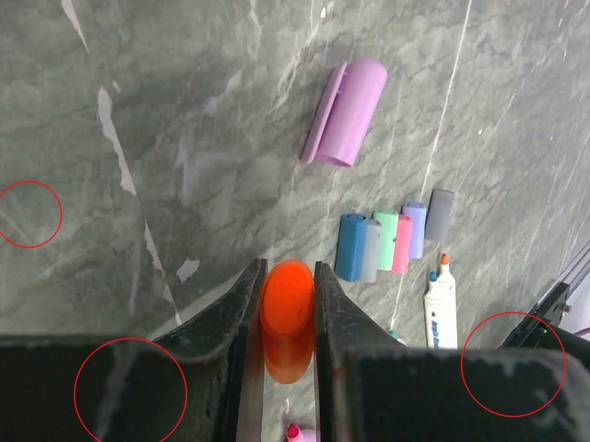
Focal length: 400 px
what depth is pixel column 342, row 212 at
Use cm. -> about 19 cm
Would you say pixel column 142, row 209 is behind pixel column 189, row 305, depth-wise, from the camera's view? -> nope
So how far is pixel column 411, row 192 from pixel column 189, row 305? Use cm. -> about 13 cm
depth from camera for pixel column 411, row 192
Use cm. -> about 22 cm
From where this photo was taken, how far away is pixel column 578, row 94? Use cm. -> about 34 cm
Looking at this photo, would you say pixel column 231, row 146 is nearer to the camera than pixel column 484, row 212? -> yep
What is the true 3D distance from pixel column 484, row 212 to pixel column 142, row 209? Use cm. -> about 25 cm
